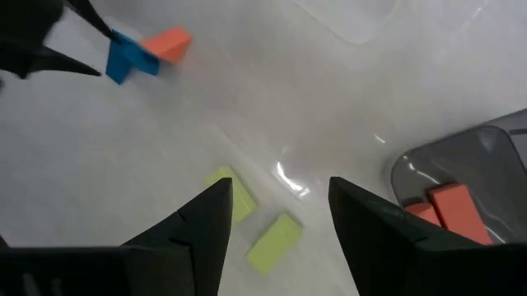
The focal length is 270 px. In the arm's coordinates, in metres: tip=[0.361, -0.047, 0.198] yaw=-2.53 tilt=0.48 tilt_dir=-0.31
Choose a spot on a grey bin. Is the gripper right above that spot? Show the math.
Grey bin: pixel (494, 156)
Going straight down, the gripper lands at: (325, 166)
Gap right in the picture: about 0.163 m
Gap up in the picture: about 0.011 m
Picture right, in the arm's axes = (cos(yaw), sin(yaw)) = (cos(-2.53), sin(-2.53)) = (-0.819, -0.574)
Picture up, in the arm's axes = (-sin(yaw), cos(yaw)) = (0.574, -0.819)
Move = gap right * picture right + gap up * picture up = 0.163 * (-0.819, -0.574) + 0.011 * (0.574, -0.819) = (-0.127, -0.103) m
Goal = tip + move = (0.361, -0.047) + (-0.127, -0.103) = (0.234, -0.150) m
Length of the move = sqrt((-0.127)^2 + (-0.103)^2) = 0.164 m
Lined up (within 0.02 m)? 0.164 >= 0.02, so no
